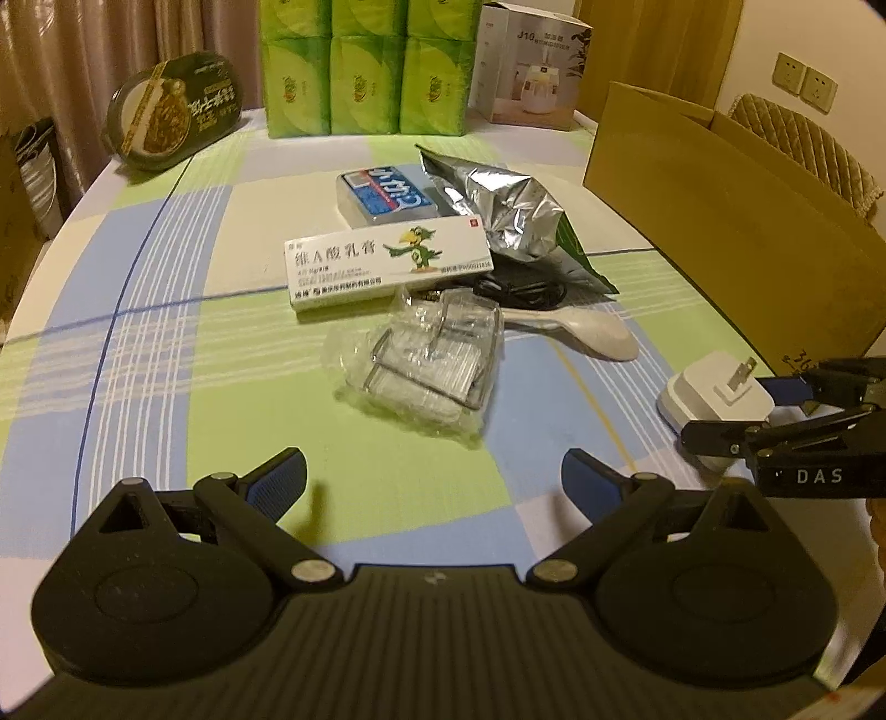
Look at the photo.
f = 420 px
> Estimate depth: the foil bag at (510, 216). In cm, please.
27.5 centimetres
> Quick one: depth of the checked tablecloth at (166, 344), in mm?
212 millimetres
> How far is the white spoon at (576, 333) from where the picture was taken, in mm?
234 millimetres
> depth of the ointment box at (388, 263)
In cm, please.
23.5 centimetres
